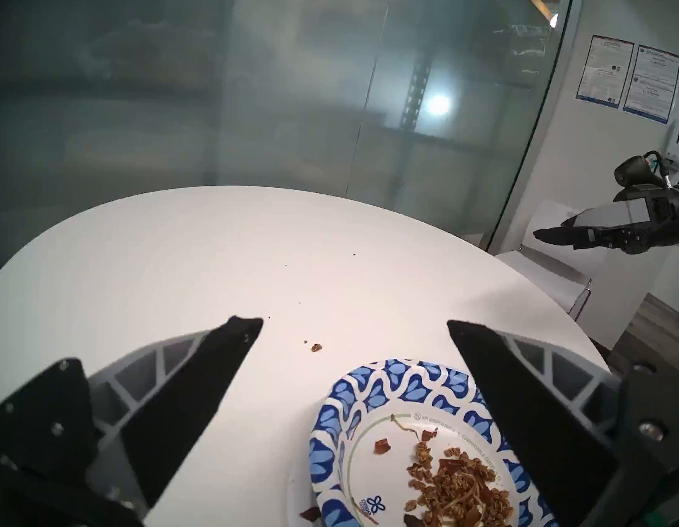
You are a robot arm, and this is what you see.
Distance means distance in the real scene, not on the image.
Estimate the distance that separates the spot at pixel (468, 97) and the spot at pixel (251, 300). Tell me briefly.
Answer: 1340 mm
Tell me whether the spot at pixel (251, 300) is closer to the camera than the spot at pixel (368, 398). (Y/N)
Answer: N.
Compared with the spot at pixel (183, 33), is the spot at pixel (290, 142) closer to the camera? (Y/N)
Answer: N.
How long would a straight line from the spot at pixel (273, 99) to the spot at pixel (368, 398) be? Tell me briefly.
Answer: ~840 mm
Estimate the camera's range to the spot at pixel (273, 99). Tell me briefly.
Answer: About 823 mm from the camera.
